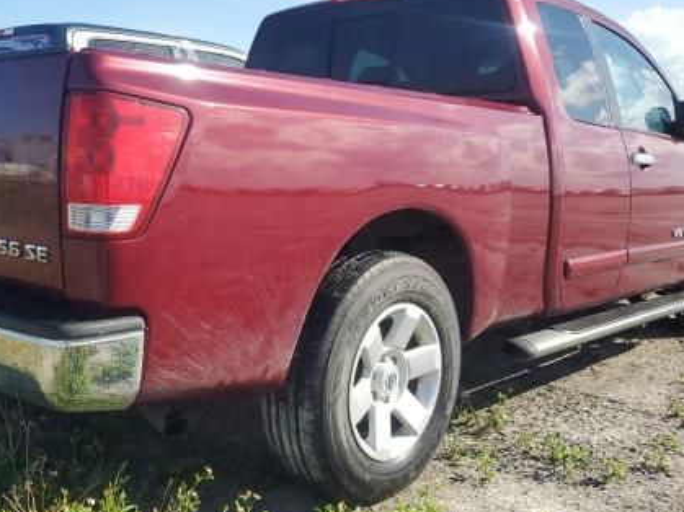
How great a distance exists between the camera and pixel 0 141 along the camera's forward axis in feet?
7.38

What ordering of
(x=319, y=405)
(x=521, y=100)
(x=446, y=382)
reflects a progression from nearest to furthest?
1. (x=319, y=405)
2. (x=446, y=382)
3. (x=521, y=100)

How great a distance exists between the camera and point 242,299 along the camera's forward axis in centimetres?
235

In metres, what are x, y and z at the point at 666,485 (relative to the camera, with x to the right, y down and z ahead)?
(1.20, 0.85, 3.15)

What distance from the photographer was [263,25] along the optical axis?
185 inches

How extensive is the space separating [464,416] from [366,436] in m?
1.02

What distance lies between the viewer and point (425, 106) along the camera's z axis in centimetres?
301

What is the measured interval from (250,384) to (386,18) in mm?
2373

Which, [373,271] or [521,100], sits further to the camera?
[521,100]

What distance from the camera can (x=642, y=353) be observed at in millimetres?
5211

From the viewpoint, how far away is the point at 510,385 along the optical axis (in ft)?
14.3

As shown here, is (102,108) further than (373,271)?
No

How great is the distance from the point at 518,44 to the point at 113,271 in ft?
7.83

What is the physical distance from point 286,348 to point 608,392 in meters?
2.40

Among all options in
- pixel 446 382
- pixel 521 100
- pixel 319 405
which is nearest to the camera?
pixel 319 405

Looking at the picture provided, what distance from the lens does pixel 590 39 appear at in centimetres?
430

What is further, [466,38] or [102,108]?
[466,38]

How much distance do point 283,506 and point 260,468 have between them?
1.02ft

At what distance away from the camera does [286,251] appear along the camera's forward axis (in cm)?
245

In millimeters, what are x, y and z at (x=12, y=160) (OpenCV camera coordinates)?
(-927, -268, 2213)

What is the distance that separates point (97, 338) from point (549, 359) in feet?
10.8

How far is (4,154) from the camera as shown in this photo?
2.24 meters

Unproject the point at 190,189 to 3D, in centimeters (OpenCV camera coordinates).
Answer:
(-41, -18, 216)
